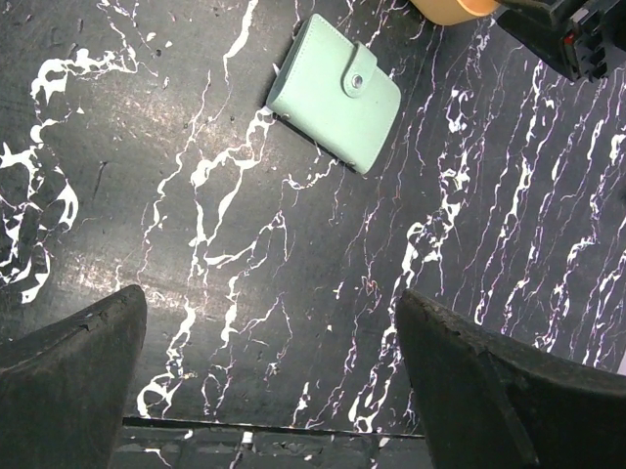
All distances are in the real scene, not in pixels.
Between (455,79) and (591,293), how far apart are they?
40.3 centimetres

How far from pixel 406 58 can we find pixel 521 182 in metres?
0.21

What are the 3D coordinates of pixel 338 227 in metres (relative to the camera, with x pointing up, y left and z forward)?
(0.006, -0.021, 0.366)

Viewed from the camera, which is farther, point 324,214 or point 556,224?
point 556,224

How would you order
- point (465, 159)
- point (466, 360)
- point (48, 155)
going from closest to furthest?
point (466, 360) → point (48, 155) → point (465, 159)

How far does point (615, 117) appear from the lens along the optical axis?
1.869 ft

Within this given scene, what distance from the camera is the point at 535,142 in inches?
19.33

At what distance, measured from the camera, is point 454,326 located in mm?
103

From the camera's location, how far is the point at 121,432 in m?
0.30

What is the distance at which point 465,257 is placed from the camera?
461 mm

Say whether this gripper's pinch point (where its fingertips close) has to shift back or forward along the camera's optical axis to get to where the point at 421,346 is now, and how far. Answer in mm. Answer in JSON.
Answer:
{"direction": "back", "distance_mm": 25}

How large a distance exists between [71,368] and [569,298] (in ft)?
2.11

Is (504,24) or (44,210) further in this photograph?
(504,24)

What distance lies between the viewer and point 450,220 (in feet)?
1.44

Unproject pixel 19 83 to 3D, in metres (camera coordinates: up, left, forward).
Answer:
(0.087, 0.168, 0.227)

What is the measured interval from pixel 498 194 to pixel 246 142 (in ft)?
0.98

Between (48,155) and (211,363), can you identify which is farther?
(211,363)

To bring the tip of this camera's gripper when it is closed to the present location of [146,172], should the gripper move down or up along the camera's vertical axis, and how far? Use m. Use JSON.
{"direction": "up", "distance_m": 0.061}

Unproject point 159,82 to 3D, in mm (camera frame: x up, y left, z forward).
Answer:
(99, 100, 268)

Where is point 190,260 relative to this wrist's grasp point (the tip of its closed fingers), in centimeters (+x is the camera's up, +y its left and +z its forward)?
(0.0, 7.4, 15.2)

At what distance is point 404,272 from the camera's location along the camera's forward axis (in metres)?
0.42

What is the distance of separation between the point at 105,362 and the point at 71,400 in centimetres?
1.8

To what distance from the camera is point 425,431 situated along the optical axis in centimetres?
12.1

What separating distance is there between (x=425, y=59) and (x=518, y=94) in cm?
13.9

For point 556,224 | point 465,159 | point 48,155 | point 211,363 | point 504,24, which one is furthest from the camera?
point 556,224

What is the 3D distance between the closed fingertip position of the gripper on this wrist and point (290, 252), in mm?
196

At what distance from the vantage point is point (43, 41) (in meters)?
0.23
